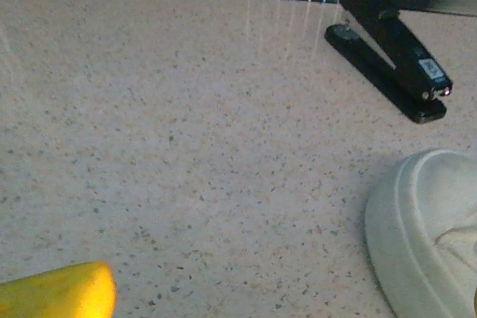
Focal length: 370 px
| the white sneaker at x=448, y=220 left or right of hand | right |
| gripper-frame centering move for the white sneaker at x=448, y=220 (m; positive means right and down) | (0.075, 0.036) |
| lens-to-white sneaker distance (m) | 0.177 |
